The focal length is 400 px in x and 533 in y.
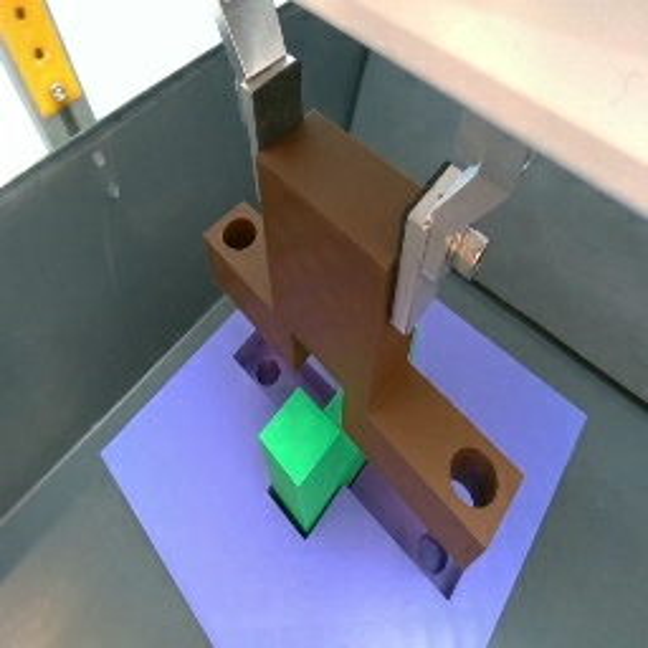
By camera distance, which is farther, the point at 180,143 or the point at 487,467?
the point at 180,143

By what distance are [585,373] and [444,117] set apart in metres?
0.215

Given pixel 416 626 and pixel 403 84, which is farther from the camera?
pixel 403 84

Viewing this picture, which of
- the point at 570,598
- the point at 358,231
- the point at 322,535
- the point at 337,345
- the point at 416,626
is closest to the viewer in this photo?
the point at 358,231

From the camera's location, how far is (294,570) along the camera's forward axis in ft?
0.731

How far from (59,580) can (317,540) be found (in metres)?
0.191

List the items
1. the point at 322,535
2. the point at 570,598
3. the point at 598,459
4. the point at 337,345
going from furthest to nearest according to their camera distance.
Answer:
the point at 598,459 → the point at 570,598 → the point at 322,535 → the point at 337,345

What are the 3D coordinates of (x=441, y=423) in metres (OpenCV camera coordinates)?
(0.054, 0.032, 0.169)

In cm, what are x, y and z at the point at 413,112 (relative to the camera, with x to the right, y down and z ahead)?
(9.7, -15.9, 39.5)

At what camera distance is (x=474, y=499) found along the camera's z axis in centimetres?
18.4

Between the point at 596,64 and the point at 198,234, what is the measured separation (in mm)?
336

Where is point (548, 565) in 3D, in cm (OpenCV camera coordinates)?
(15.8, 12.4, 26.7)

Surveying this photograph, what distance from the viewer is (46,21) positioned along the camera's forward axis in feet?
0.890

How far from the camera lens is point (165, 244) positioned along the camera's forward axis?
336mm

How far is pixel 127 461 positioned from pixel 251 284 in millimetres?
133

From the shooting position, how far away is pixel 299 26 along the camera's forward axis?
0.353 meters

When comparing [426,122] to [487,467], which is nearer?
[487,467]

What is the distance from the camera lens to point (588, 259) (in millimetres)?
324

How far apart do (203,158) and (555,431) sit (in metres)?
0.310

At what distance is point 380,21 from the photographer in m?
0.078

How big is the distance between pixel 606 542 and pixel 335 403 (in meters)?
0.204

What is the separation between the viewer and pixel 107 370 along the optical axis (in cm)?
32.7

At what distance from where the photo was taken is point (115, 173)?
294 millimetres
